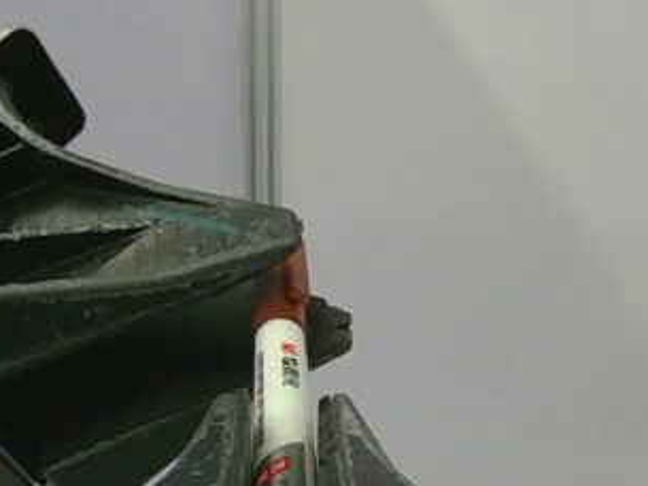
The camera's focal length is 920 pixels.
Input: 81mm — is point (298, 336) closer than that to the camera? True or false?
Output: False
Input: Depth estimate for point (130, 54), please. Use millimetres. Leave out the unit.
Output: 907
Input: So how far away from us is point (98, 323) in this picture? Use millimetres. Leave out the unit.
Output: 182
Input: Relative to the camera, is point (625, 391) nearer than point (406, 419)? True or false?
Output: True
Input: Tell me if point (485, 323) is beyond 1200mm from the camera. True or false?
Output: False
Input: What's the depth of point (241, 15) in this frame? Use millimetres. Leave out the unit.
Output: 996
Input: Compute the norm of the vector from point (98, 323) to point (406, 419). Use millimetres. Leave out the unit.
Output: 773
